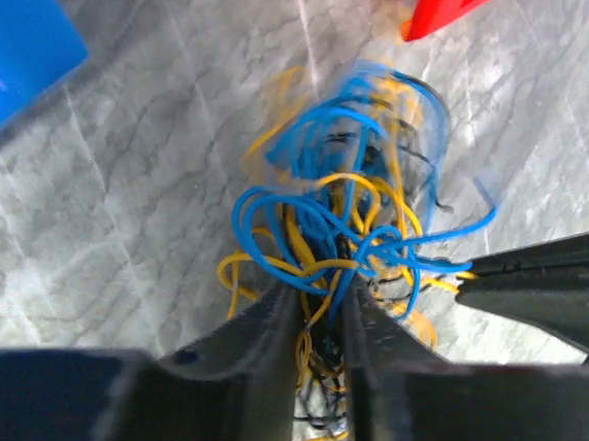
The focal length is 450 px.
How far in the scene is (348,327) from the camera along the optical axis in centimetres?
9.5

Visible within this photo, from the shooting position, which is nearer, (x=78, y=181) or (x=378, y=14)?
(x=78, y=181)

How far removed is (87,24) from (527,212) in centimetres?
20.7

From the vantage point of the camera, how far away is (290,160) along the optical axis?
151 mm

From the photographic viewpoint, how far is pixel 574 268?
0.381 ft

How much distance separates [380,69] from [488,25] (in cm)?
6.3

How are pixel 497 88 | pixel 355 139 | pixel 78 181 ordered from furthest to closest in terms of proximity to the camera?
pixel 497 88, pixel 355 139, pixel 78 181

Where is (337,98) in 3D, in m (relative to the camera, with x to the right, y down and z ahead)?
(0.016, -0.044, 0.158)

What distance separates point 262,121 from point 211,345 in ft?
0.279

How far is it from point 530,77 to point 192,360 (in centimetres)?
20.6

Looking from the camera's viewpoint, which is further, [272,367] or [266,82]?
[266,82]

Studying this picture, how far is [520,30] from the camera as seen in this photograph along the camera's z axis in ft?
0.643

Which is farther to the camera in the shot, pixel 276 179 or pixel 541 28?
pixel 541 28

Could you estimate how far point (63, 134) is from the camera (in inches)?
4.90

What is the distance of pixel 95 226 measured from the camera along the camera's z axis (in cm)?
13.1

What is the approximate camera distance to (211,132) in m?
0.142

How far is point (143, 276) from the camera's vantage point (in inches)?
5.51

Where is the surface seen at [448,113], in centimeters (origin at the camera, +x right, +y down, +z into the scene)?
(6.6, -4.6, 18.4)

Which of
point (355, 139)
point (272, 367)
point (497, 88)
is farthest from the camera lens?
point (497, 88)

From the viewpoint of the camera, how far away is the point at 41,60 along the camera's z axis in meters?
0.069

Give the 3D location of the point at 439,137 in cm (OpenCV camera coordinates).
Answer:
(6.2, -3.5, 18.4)

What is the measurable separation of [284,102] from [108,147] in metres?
0.056

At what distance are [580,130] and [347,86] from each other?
0.513 ft
